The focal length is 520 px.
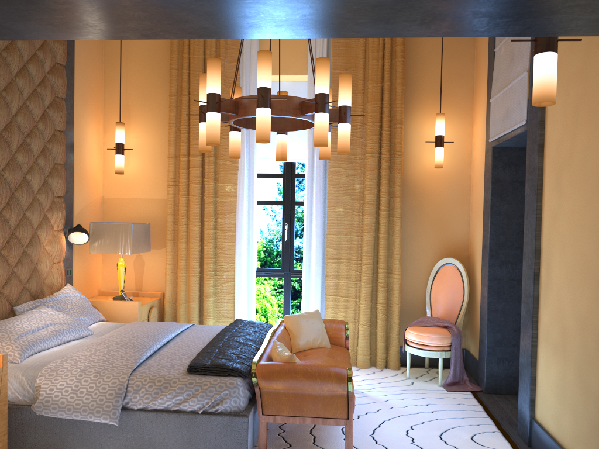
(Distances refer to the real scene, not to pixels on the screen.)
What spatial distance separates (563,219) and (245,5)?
7.99ft

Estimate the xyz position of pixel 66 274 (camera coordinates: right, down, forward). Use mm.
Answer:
(-2154, 362, 4804)

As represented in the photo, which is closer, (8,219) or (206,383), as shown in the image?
(206,383)

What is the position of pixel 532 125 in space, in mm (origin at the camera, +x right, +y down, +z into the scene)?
(1590, -747, 3537)

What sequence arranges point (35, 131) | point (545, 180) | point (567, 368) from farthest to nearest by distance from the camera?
point (35, 131)
point (545, 180)
point (567, 368)

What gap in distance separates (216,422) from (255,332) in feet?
3.67

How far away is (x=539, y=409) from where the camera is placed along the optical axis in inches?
134

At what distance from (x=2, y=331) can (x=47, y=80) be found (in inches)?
84.7

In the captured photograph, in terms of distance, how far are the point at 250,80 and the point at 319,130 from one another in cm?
248

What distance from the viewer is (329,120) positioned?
3.51 m

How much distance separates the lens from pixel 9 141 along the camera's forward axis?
3.90 metres

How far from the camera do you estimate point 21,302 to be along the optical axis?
4080 millimetres

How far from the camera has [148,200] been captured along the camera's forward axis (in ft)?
18.3

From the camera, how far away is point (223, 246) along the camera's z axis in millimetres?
5376

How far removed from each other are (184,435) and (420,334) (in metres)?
2.46

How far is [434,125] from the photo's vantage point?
17.4 ft

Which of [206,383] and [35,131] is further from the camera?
[35,131]

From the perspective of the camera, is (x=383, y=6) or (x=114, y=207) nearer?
(x=383, y=6)

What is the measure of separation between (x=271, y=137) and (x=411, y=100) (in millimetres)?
1527

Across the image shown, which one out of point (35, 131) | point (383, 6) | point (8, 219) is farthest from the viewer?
point (35, 131)

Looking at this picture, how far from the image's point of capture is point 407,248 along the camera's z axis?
537 centimetres

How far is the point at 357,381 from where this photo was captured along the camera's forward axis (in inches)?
189

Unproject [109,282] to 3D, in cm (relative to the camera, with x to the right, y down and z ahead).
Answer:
(-207, 51, 564)
